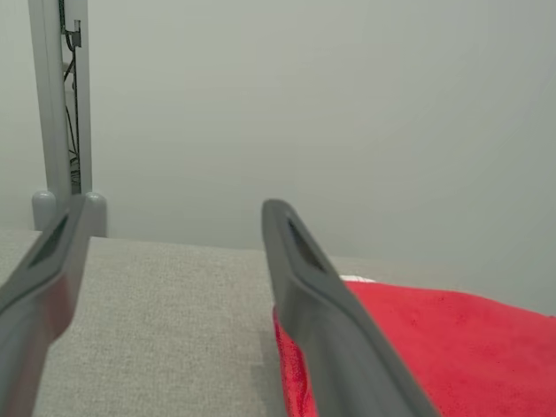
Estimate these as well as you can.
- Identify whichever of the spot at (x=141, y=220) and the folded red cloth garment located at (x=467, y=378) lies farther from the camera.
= spot at (x=141, y=220)
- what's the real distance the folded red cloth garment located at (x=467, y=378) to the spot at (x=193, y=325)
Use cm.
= 16.3
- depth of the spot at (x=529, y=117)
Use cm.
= 66.9
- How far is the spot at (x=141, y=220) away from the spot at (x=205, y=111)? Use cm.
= 21.4
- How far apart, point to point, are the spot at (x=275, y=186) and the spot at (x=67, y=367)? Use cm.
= 46.8
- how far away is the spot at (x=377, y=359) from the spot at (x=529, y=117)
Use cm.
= 69.5
